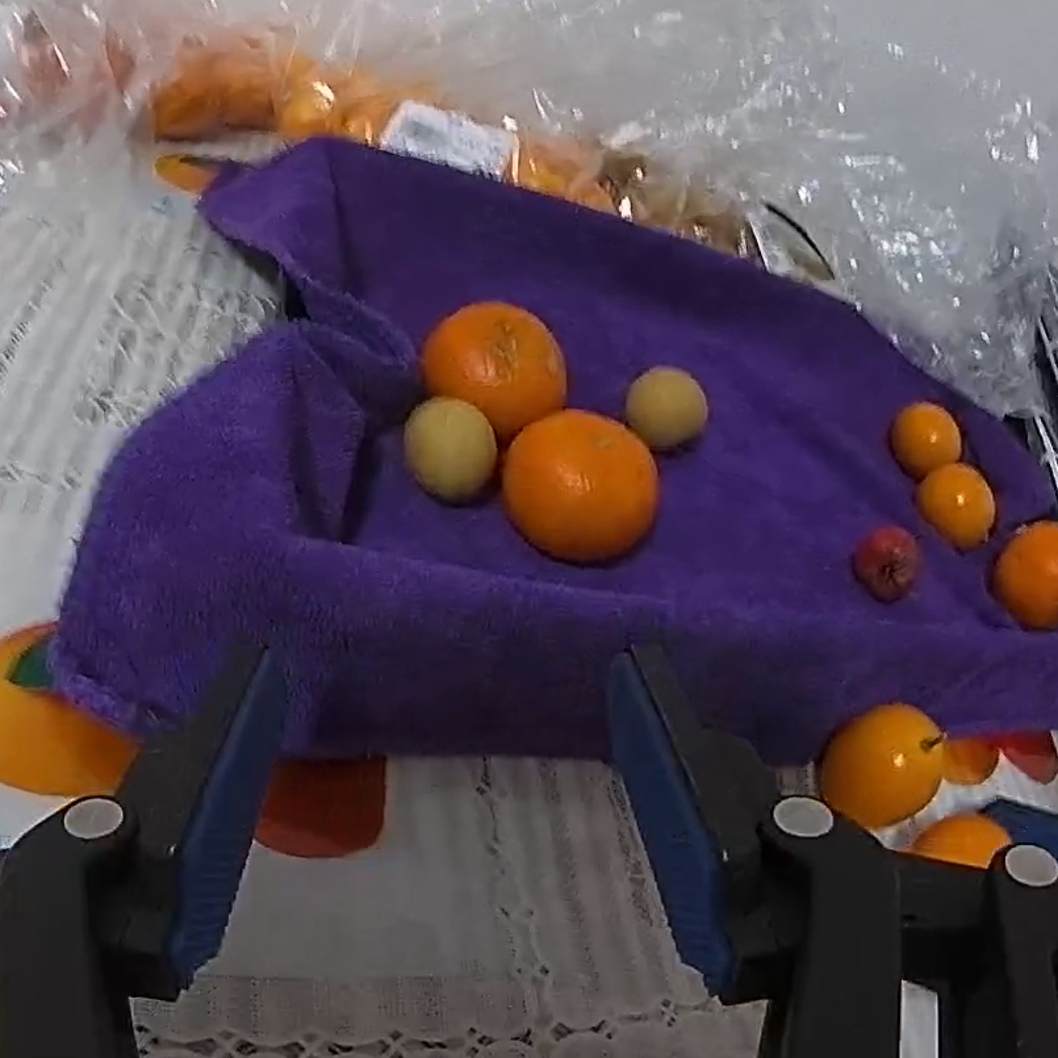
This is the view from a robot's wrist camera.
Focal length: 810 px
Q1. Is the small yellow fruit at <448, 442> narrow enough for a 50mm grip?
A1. yes

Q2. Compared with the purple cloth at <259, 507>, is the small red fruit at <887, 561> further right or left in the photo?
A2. right

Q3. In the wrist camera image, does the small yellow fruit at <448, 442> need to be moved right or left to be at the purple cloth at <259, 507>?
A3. left

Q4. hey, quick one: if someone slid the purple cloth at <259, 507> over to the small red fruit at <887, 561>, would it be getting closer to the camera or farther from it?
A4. farther

